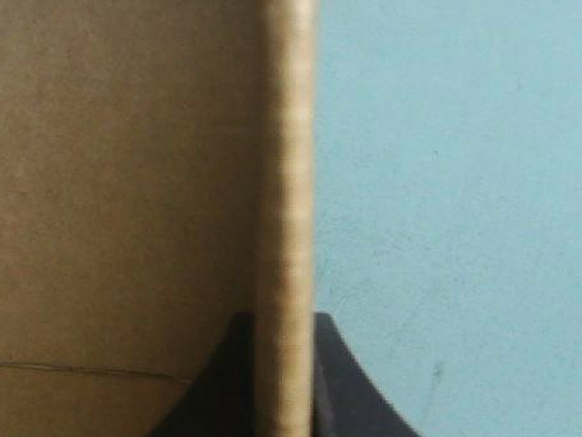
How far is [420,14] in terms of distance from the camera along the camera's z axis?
0.470m

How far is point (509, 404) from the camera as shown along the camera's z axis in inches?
15.92

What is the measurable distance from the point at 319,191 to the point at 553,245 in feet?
0.539

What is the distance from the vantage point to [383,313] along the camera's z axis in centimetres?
40.6

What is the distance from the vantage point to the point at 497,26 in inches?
18.85

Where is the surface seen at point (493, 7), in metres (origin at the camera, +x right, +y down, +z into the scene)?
(0.154, -0.162, 0.483)

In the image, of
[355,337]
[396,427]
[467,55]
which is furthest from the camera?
[467,55]

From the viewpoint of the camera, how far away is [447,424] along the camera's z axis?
0.394 metres

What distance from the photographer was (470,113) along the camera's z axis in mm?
455

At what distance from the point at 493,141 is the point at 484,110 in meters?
0.024

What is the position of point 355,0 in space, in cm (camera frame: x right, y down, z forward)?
(4.8, -16.1, 46.3)

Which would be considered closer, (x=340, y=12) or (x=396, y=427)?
(x=396, y=427)

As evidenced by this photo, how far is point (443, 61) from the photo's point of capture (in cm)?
46.2

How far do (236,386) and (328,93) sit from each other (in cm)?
36.8

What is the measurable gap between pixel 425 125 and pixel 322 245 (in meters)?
0.118

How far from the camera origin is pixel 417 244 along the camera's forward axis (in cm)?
42.2

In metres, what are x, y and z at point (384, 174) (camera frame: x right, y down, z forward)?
(0.064, -0.030, 0.431)

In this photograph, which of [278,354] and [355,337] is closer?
[278,354]

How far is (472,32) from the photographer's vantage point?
473 millimetres

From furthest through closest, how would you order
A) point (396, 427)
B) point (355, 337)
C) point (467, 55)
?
point (467, 55) → point (355, 337) → point (396, 427)

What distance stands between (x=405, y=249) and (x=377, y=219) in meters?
0.027

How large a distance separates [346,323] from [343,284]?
2.5 centimetres

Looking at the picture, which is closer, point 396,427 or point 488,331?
point 396,427
